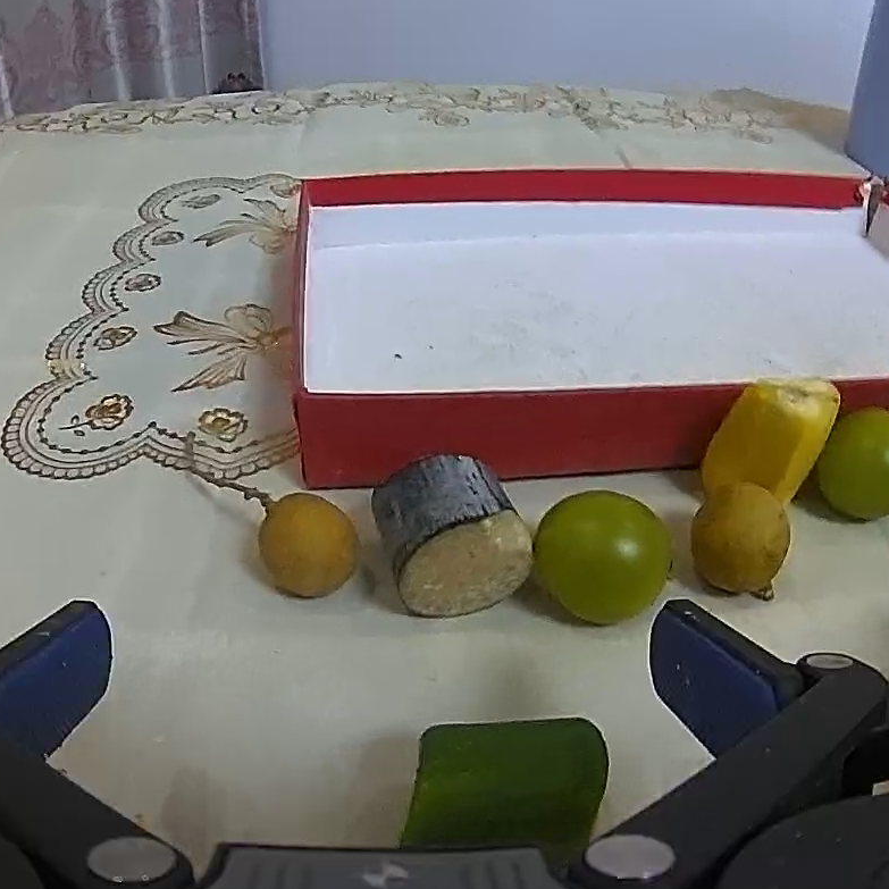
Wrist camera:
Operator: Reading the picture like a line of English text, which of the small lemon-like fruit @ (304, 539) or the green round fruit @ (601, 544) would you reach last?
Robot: the green round fruit
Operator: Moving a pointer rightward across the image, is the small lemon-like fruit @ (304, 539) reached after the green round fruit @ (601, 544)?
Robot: no
